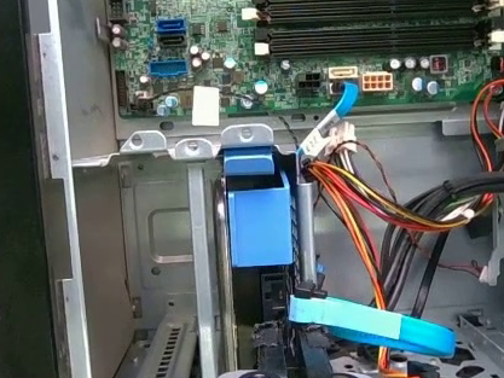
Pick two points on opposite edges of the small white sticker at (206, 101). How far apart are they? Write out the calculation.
True size ≈ 2.2 cm
Endpoints: (206, 86), (206, 126)
Apparent size = 126 - 86 = 40 px
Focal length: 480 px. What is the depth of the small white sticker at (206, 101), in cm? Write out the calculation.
Depth = focal length * true size / apparent size = 480 * 2.2 / 40 = 26.4 cm
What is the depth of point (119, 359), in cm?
27.2
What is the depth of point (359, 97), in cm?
30.7
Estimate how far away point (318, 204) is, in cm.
32.2
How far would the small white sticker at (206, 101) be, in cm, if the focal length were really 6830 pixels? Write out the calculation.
Depth = focal length * true size / apparent size = 6830 * 2.2 / 40 = 375.7 cm
